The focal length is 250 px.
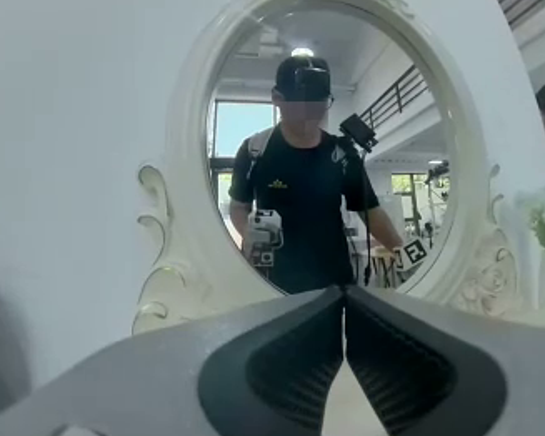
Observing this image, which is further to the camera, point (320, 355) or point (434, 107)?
point (434, 107)

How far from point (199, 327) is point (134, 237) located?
296 mm

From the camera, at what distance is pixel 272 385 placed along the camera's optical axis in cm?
7.6

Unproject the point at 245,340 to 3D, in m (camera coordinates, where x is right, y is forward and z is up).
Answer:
(-0.009, 0.077, -0.037)

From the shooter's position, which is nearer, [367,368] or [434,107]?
[367,368]

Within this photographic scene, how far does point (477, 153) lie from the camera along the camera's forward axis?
14.22 inches

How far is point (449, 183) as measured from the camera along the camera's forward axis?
398 millimetres

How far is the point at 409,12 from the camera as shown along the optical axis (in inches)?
13.75

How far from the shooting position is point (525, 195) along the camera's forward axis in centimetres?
34.8

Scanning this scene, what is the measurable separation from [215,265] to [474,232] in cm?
42.7

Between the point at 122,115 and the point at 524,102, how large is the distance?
0.943m

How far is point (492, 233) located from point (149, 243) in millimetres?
569

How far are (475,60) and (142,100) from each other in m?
0.711

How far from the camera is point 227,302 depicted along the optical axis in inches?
13.53

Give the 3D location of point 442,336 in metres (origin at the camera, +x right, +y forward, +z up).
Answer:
(0.047, 0.062, -0.038)

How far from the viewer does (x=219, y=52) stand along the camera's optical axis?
0.337 m

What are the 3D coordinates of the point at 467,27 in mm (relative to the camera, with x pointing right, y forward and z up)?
(489, 404, 500)

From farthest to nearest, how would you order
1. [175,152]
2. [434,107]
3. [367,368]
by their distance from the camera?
[434,107] → [175,152] → [367,368]

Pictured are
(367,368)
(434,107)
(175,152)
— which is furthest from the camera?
(434,107)

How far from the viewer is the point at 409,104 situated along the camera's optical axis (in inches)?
16.37

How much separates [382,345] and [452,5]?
806 mm

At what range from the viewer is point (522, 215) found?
350 millimetres

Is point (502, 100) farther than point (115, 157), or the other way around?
point (502, 100)
